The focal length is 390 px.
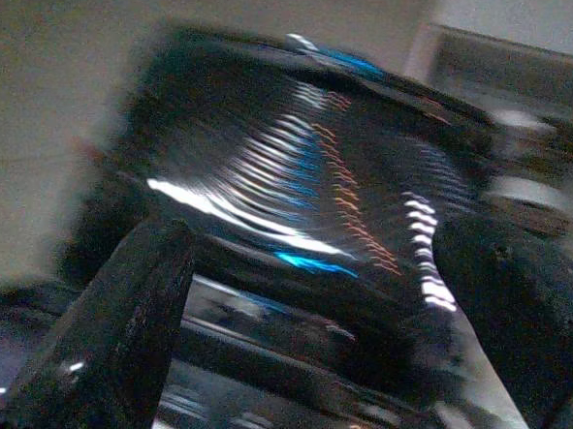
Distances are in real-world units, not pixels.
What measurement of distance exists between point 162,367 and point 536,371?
0.070 meters

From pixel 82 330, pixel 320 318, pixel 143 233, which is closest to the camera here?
pixel 82 330

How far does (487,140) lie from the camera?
1.528 feet

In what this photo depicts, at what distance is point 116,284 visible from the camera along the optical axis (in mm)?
70

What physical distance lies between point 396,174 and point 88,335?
0.407 metres

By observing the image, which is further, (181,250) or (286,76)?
(286,76)

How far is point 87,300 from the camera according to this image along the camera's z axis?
2.64 inches

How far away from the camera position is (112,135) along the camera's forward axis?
459 mm

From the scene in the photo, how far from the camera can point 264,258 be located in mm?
408

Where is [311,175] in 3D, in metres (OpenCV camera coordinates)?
(0.028, -0.043, 0.433)

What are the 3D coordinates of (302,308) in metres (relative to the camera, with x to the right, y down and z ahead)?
(0.016, 0.096, 0.406)

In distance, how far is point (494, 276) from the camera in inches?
3.08

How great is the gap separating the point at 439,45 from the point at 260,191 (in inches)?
37.29

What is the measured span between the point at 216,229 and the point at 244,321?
101mm

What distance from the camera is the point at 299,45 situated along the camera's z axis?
48.4 cm

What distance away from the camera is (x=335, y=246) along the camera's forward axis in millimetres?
407

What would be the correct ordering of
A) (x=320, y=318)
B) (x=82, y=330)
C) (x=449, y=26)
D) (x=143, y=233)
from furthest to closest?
1. (x=449, y=26)
2. (x=320, y=318)
3. (x=143, y=233)
4. (x=82, y=330)

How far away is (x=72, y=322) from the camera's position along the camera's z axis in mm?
63

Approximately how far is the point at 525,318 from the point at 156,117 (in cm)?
45.7

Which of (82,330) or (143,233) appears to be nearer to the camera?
(82,330)

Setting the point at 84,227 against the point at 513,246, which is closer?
the point at 513,246

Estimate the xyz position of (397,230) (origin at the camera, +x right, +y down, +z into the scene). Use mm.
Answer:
(115, 17, 409)
